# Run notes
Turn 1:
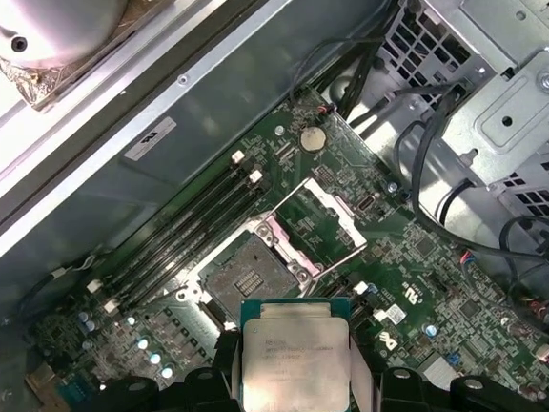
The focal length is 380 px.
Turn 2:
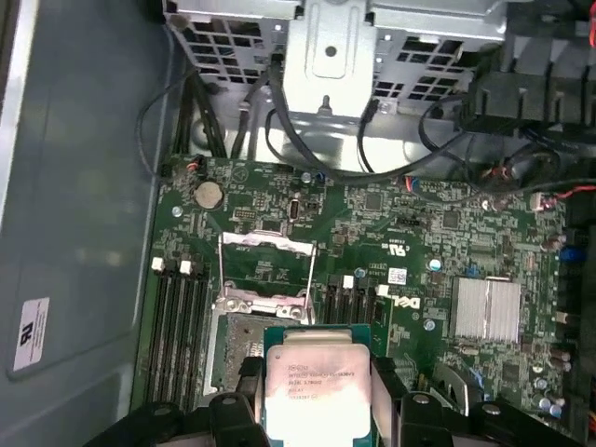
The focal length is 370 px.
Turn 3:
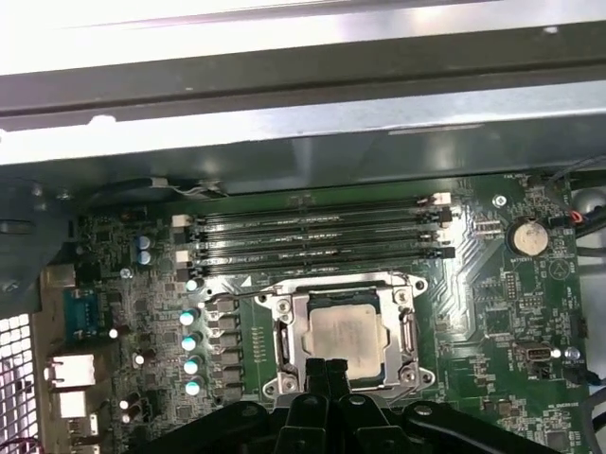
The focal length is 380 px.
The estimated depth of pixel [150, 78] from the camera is eight centimetres.
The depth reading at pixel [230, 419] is ten centimetres.
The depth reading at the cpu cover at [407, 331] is twenty-two centimetres.
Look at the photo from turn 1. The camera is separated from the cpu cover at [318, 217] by thirty centimetres.
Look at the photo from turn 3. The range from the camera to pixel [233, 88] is eight centimetres.
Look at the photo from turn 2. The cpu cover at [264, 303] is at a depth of twenty-six centimetres.
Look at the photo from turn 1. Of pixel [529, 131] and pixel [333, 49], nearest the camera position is pixel [529, 131].
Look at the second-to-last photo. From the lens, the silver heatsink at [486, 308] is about twenty-six centimetres away.
